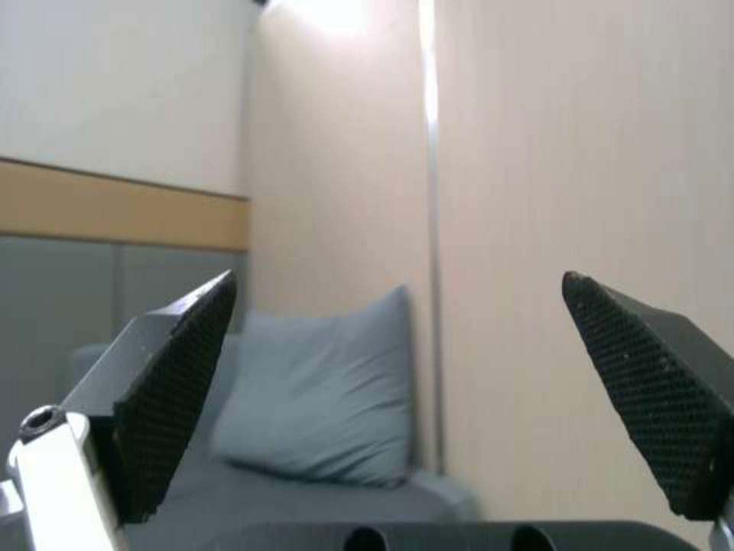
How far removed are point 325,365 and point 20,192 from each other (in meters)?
1.326

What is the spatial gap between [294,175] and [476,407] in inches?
42.14

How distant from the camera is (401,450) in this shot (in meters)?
0.939

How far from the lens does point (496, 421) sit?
89.5 cm

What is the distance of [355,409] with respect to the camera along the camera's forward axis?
0.977m

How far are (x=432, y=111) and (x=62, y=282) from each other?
153.1 centimetres

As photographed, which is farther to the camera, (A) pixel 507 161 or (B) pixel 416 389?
(B) pixel 416 389

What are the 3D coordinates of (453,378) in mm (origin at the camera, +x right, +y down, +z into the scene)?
(224, 195, 991)

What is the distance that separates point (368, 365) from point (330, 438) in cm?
17.9

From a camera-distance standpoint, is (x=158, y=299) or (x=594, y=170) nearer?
(x=594, y=170)

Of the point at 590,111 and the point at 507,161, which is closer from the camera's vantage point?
the point at 590,111

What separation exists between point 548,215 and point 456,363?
36.3cm

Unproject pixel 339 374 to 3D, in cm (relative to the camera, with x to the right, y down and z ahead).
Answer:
(-8.1, 19.8, 105.0)

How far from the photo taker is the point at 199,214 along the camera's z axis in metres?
1.818

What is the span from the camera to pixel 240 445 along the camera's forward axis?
1.057m

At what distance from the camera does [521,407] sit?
2.770 feet

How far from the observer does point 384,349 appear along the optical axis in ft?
3.447

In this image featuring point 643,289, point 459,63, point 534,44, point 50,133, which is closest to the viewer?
point 643,289

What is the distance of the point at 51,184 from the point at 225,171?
0.686m

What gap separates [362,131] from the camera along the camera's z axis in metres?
1.260

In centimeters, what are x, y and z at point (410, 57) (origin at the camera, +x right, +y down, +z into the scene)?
(12.0, -48.2, 107.8)

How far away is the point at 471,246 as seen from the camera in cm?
94.0

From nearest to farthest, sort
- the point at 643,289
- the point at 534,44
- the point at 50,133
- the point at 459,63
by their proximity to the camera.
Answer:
the point at 643,289 → the point at 534,44 → the point at 459,63 → the point at 50,133
